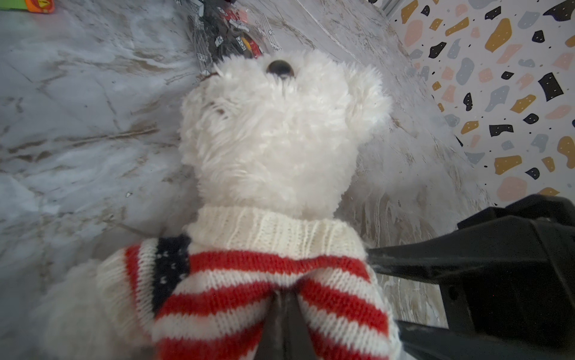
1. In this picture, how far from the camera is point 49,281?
About 10.7 cm.
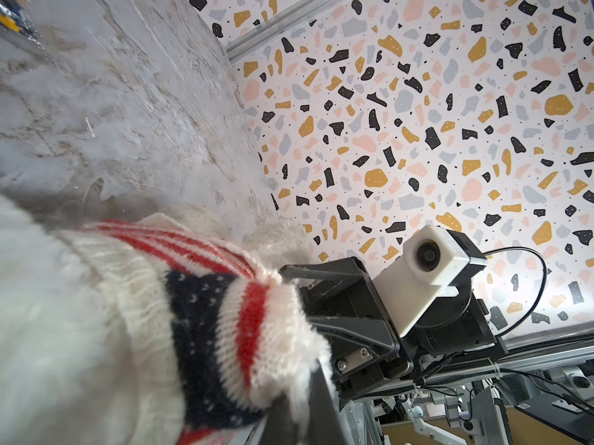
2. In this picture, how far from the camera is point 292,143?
About 78.1 cm.
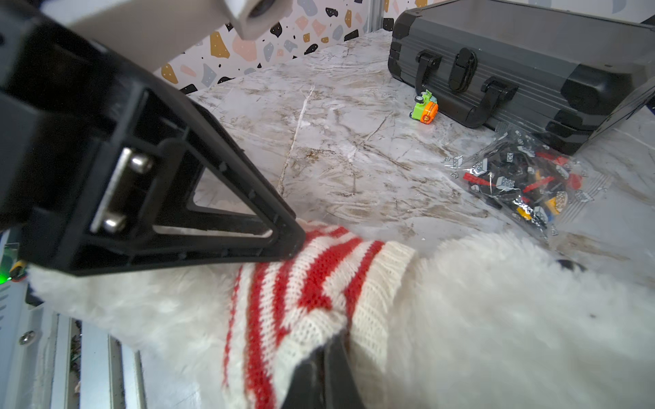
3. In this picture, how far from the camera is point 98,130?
About 7.1 cm.
